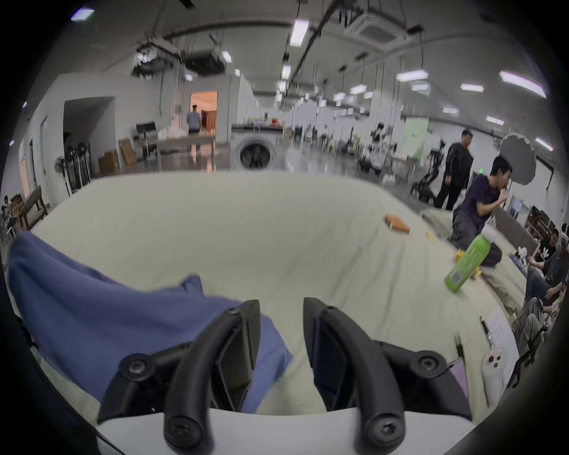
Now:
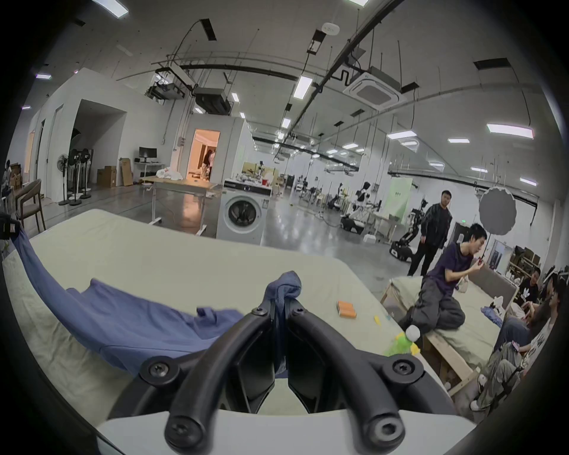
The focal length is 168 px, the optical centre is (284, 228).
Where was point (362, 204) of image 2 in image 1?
[378, 146]
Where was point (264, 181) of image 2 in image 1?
[274, 121]
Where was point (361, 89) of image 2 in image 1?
[363, 29]
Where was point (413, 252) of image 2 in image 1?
[435, 194]
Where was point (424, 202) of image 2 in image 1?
[442, 143]
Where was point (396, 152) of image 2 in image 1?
[407, 95]
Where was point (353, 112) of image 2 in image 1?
[356, 55]
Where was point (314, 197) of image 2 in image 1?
[325, 145]
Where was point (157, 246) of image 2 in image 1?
[163, 186]
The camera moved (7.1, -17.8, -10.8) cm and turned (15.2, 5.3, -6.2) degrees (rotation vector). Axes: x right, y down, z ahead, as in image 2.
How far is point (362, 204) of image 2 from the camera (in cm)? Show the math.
In image 1: (378, 146)
Lens distortion: too large to triangulate
Estimated depth ≈ 451.1 cm
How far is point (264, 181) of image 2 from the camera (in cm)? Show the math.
In image 1: (274, 121)
Lens distortion: too large to triangulate
Estimated depth ≈ 211.0 cm
